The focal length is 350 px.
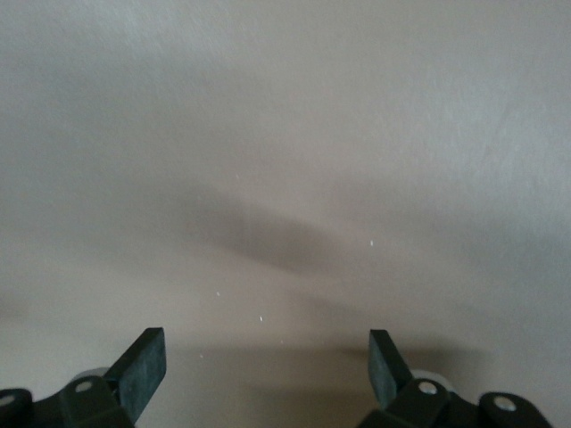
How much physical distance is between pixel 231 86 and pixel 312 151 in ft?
0.201

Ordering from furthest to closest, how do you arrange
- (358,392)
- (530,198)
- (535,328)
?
1. (358,392)
2. (535,328)
3. (530,198)

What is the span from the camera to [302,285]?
237mm

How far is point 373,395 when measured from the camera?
0.852ft

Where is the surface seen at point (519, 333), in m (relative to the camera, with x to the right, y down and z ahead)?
(0.158, 0.079, 0.234)

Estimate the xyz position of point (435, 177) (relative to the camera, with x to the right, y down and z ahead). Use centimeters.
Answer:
(8.9, -2.4, 20.8)

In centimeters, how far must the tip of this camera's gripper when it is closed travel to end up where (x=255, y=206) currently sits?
9.2

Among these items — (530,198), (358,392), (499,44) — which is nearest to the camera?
(499,44)

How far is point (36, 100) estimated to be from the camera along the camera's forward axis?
0.216 m

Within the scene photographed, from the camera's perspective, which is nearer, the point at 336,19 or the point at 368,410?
the point at 336,19

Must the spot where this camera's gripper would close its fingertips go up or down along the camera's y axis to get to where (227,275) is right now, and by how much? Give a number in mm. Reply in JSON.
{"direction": "up", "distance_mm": 22}

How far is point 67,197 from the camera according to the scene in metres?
0.233

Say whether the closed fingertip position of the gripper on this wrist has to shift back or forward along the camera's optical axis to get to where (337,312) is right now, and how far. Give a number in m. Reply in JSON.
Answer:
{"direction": "forward", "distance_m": 0.077}

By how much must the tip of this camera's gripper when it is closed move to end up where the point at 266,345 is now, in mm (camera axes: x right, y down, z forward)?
(-6, 32, 90)

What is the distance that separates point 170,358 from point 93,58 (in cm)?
21.4

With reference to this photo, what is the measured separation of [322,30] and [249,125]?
0.066 meters

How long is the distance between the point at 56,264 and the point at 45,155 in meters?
0.079

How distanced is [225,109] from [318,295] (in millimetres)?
136

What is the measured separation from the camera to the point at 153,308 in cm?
25.4

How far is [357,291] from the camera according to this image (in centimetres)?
23.5

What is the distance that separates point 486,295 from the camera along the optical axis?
227 millimetres

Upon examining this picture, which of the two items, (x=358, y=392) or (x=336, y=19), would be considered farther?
(x=358, y=392)

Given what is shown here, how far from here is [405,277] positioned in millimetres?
229

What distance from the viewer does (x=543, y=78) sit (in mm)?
187

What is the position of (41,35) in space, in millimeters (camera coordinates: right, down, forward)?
(-146, -108, 204)

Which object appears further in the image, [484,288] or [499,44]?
[484,288]

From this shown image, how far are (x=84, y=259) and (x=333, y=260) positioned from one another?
177 mm
